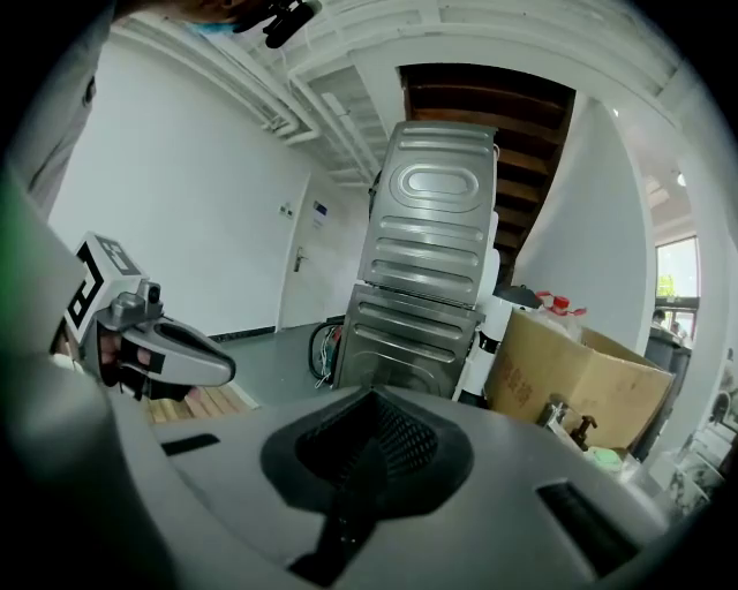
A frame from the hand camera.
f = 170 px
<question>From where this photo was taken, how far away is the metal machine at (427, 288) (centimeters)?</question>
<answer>The depth is 61.9 centimeters.</answer>
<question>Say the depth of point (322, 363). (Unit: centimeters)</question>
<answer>153.6 centimeters from the camera.</answer>
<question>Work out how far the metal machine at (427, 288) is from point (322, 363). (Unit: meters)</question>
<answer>It's about 1.294 meters.</answer>
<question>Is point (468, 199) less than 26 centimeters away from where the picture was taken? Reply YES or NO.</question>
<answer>NO.</answer>
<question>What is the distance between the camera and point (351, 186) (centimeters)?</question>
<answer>The depth is 241.0 centimeters.</answer>
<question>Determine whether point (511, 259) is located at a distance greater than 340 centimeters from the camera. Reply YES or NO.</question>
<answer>NO.</answer>
